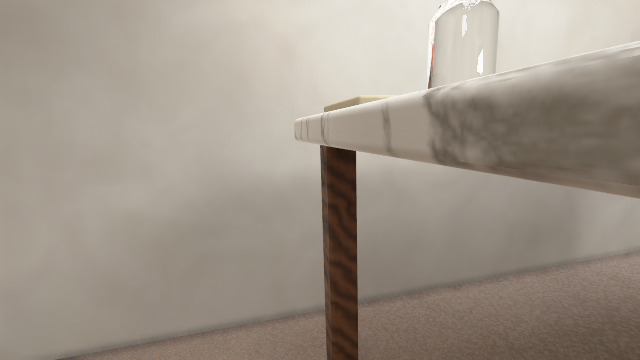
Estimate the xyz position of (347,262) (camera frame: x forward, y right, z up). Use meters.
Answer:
(0.600, 0.056, -0.167)

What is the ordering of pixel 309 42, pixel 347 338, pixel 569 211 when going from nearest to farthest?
1. pixel 347 338
2. pixel 309 42
3. pixel 569 211

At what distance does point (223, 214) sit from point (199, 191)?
4.68 inches

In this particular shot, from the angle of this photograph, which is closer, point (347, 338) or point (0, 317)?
point (347, 338)

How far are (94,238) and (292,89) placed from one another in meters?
0.847

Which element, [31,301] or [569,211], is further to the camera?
[569,211]

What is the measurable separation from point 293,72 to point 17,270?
1.118 metres

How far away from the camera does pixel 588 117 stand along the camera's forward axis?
0.099m

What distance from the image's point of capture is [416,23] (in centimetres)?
116.5

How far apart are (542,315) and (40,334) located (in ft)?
6.014

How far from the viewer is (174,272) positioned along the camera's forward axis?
1.080 m

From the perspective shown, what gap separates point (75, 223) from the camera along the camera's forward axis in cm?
97.6

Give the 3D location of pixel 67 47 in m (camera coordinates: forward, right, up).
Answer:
(0.898, -0.764, 0.401)

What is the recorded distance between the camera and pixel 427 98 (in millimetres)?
184

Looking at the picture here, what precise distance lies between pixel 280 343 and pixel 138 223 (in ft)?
2.148

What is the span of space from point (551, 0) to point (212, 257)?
1.794 m

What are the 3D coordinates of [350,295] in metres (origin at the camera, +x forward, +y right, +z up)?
(0.614, 0.063, -0.239)

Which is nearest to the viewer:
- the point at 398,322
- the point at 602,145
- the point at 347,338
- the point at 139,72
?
the point at 602,145

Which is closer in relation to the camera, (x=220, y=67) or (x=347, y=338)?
(x=347, y=338)

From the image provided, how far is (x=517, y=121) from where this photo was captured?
12.4 centimetres

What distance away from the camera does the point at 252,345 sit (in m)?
1.062

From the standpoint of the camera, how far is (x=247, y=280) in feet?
3.788

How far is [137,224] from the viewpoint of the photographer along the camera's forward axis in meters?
1.024
